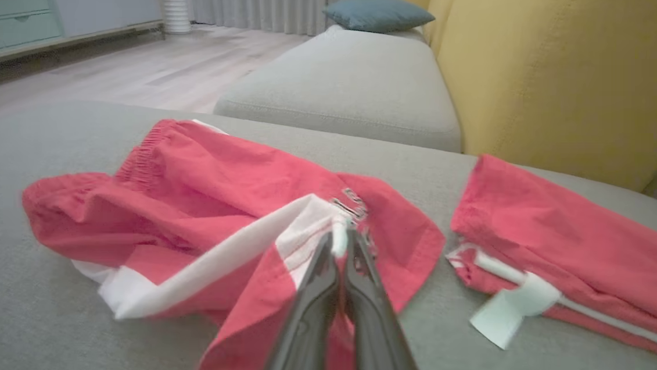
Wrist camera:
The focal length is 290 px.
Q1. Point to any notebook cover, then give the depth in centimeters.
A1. No notebook cover in view, so I can't say.

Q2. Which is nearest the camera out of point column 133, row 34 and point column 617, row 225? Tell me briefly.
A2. Going with point column 617, row 225.

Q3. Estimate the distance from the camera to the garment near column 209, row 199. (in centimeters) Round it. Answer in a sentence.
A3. It's 22 centimeters away.

